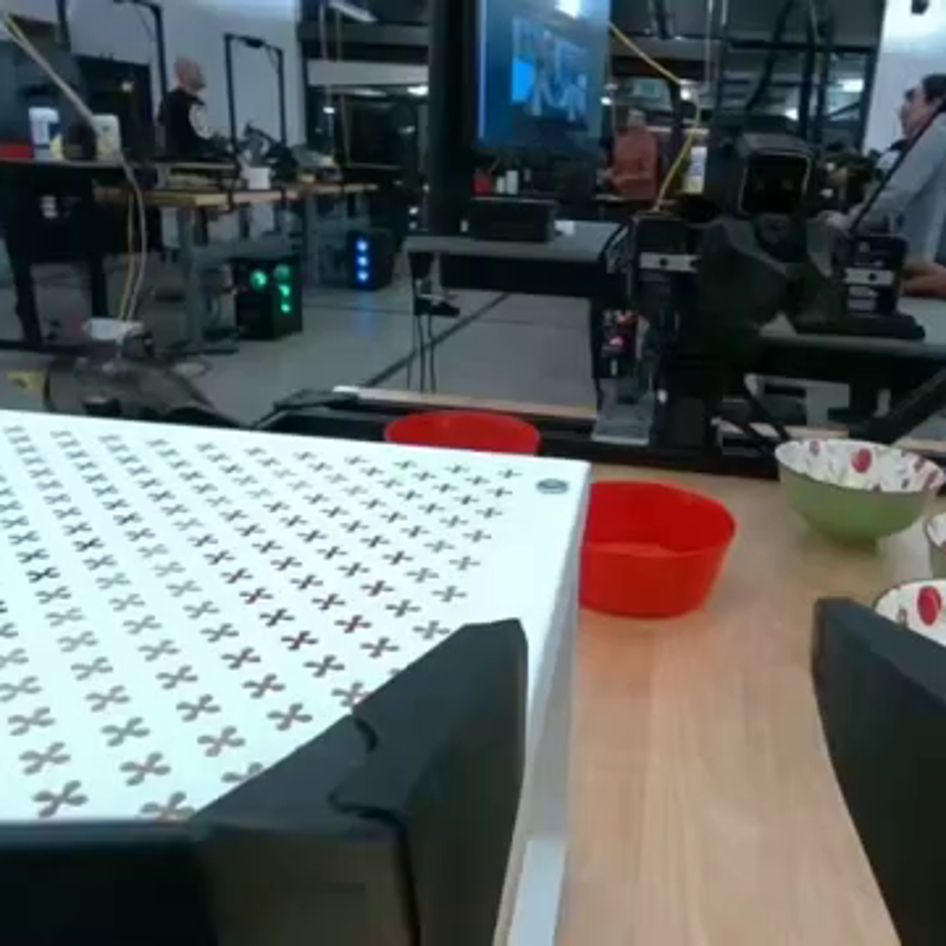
Question: Give the horizontal offset in the image from the fingertips to the white perforated board at [130, 605].
a. right by 10.6 cm
b. left by 10.6 cm
Answer: b. left by 10.6 cm

Question: Project the fingertip-to-white perforated board at [130, 605] vector onto the approach axis: how long is it?
a. 6.1 cm
b. 2.6 cm
c. 4.0 cm
Answer: a. 6.1 cm

